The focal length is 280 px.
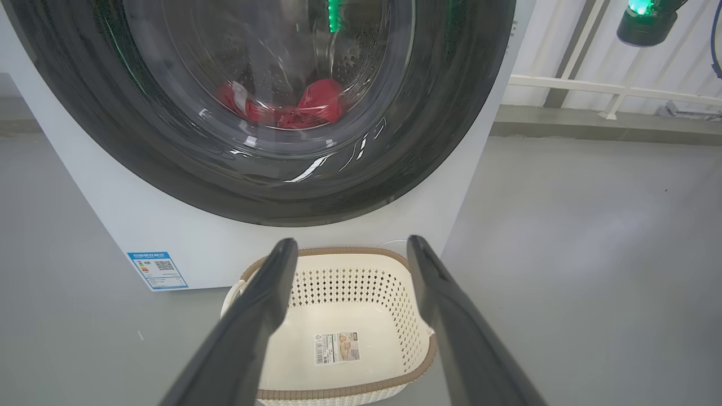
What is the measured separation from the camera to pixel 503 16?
0.883ft

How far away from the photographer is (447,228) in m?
0.545

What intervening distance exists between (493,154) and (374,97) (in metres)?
0.989

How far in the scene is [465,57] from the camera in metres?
0.295

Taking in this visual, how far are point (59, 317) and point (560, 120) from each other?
1.968 metres

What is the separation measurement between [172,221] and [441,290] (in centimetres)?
48.6

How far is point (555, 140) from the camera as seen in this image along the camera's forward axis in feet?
4.505

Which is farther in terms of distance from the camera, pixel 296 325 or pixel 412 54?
pixel 296 325

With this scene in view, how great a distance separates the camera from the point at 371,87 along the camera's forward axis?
1.271 feet

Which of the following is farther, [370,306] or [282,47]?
[370,306]

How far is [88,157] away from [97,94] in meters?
0.110

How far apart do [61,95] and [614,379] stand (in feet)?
3.090

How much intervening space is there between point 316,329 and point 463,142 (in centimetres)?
42.9

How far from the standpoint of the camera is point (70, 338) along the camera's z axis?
48.9cm

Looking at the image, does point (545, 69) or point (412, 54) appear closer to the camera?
point (412, 54)

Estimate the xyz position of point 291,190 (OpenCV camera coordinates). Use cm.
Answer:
(-10.0, -3.8, 39.3)

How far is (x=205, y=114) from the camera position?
358 millimetres

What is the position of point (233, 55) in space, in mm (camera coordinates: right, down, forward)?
(-178, -226, 376)

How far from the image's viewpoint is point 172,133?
33.5cm

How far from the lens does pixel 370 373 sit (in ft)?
1.586

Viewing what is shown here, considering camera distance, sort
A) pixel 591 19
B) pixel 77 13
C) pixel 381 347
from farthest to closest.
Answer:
pixel 591 19 > pixel 381 347 > pixel 77 13

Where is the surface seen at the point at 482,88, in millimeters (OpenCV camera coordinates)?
(140, -151, 317)

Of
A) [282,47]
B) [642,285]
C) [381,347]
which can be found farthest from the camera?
[642,285]
